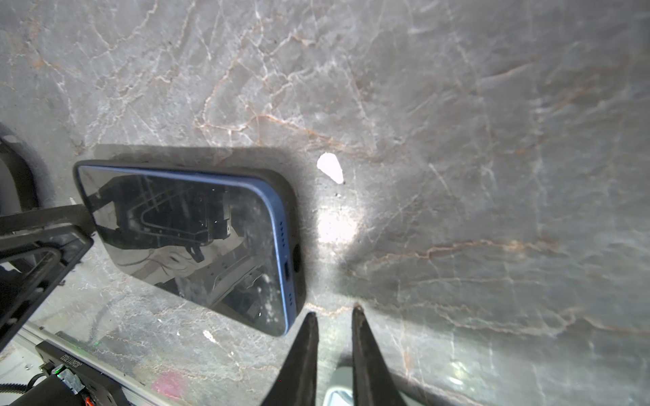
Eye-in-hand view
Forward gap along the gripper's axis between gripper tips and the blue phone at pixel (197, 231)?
Roughly 1.1 inches.
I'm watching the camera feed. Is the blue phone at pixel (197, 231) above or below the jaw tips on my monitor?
The blue phone at pixel (197, 231) appears above the jaw tips in the picture.
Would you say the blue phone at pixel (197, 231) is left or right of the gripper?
Left, I think.
